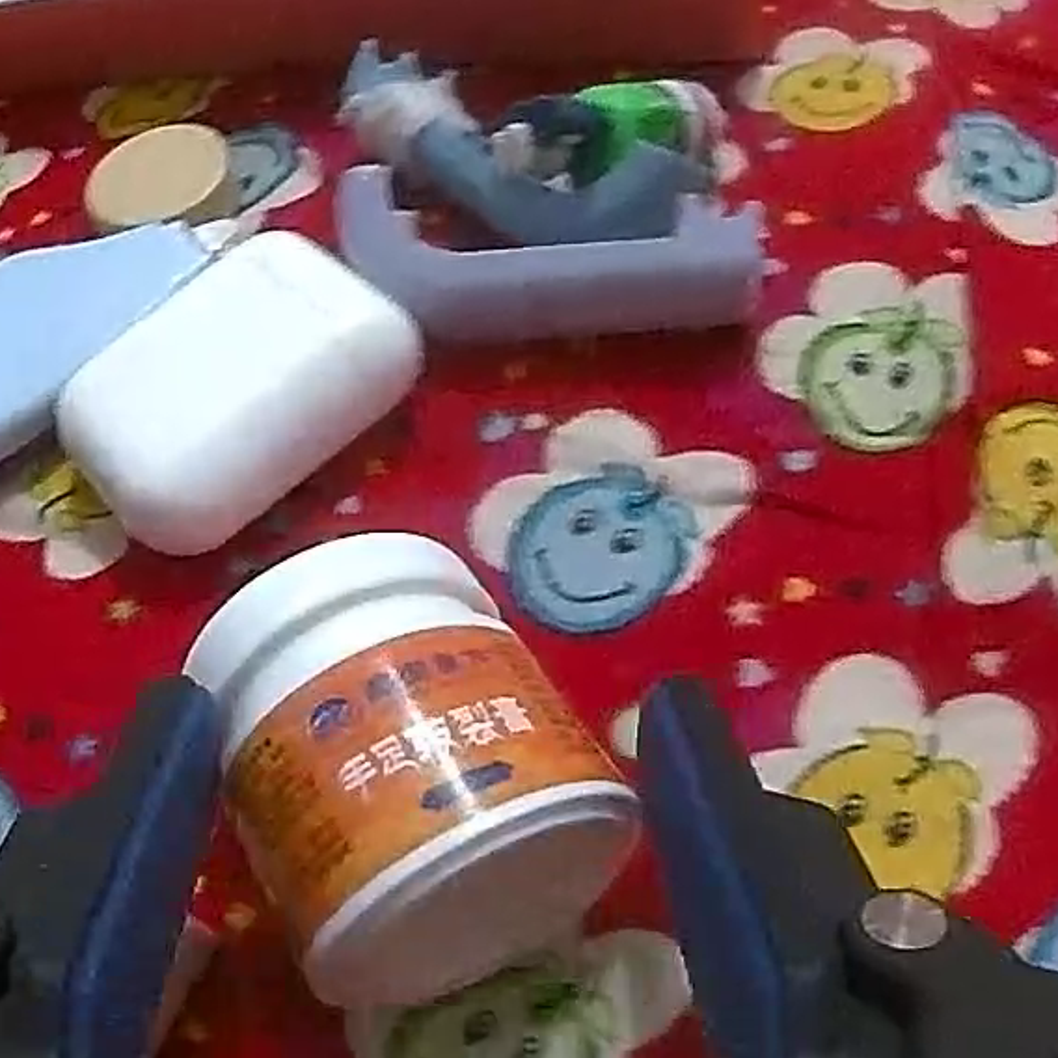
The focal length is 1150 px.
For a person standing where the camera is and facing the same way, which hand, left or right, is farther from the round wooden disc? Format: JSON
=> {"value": "right"}
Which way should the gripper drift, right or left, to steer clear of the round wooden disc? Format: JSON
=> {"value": "right"}
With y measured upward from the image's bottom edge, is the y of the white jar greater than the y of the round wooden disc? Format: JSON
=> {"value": "no"}
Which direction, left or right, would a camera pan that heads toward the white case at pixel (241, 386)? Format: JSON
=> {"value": "left"}
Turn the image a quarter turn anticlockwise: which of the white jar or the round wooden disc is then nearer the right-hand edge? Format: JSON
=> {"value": "the white jar"}
